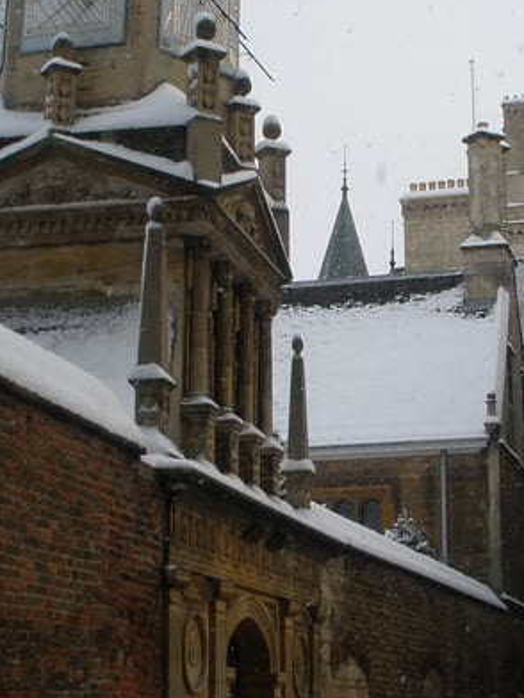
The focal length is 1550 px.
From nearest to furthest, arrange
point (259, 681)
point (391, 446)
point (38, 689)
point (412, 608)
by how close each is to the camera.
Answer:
point (38, 689)
point (259, 681)
point (412, 608)
point (391, 446)

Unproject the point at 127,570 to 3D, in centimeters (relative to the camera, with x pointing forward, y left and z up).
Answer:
(1184, 102, -169)

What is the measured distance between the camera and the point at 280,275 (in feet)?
63.3

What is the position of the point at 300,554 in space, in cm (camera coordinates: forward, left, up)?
(1717, -42, -229)

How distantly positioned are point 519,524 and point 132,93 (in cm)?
2374

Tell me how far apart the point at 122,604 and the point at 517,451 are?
29013 millimetres

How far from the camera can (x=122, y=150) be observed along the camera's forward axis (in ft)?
56.6

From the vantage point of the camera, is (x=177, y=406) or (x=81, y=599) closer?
(x=81, y=599)

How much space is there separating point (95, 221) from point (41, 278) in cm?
87

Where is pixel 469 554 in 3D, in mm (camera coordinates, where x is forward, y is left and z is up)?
(34947, -4723, -4690)

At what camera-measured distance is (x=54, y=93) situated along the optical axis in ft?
58.5

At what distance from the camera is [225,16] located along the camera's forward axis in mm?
19883

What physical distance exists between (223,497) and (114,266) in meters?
4.24

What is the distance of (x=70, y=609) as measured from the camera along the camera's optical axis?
10.7m

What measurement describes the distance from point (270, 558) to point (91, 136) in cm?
525

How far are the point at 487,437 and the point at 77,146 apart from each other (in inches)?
776

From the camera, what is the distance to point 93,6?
62.6 feet

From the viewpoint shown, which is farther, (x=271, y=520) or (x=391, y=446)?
(x=391, y=446)

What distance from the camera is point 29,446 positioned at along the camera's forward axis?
10.1m

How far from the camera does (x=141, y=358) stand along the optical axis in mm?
13718

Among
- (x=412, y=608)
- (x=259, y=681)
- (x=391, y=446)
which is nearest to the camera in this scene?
(x=259, y=681)

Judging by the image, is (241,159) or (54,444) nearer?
(54,444)

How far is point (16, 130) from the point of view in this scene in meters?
18.4
